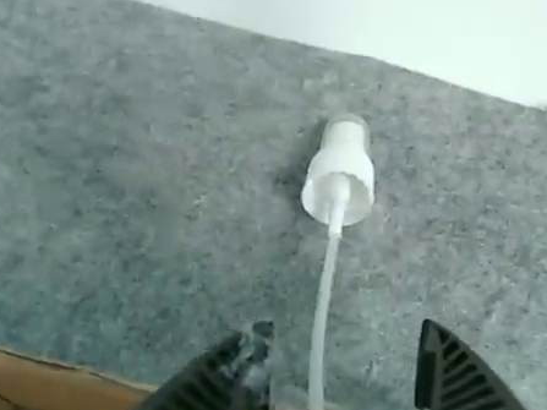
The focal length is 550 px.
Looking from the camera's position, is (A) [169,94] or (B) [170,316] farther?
(A) [169,94]

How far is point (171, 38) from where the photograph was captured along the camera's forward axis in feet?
0.797

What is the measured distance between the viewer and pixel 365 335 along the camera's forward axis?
175 mm

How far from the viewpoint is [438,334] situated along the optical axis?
118 mm

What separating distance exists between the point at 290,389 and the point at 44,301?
3.30 inches

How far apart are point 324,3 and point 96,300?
14.0 cm

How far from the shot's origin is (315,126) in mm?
218

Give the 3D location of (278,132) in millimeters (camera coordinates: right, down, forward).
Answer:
(2, -28, 217)

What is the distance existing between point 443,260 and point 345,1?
4.23 inches

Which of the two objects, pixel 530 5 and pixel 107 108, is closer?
pixel 530 5

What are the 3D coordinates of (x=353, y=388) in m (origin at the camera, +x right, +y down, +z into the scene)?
(0.024, 0.057, 0.166)

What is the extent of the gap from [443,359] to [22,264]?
0.143 m

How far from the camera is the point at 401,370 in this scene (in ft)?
0.553

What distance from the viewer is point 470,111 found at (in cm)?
22.1

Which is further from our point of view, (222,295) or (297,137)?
(297,137)

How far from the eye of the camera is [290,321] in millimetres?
178

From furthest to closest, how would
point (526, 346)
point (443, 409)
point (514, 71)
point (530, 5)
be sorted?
1. point (514, 71)
2. point (530, 5)
3. point (526, 346)
4. point (443, 409)

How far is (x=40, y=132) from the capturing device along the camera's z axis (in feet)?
0.718

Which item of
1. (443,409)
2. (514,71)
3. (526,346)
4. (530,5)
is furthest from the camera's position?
(514,71)

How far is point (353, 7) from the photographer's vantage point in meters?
0.219

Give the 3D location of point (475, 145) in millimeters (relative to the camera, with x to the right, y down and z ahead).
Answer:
(79, -24, 212)

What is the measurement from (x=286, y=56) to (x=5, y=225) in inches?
4.92

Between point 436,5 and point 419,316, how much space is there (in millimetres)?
115
